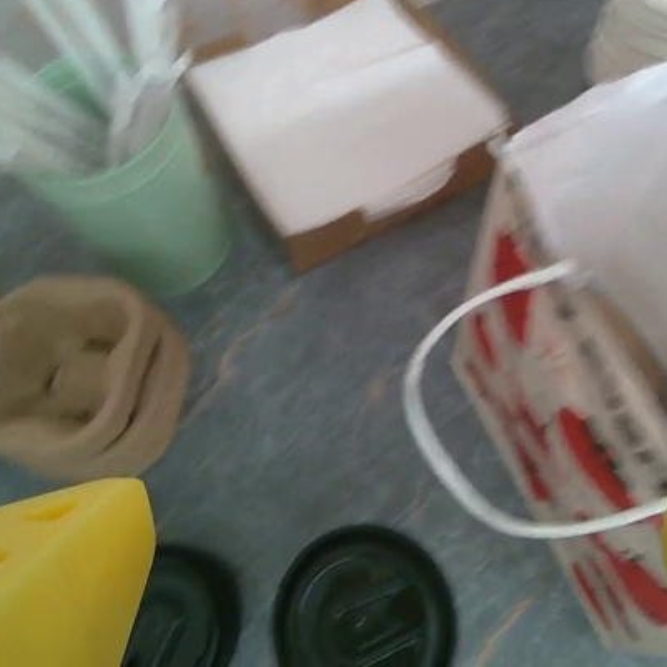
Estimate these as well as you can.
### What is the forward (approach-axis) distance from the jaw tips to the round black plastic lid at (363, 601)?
approximately 13.7 cm

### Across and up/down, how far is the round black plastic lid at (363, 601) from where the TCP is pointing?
1.9 cm left, 20.0 cm down

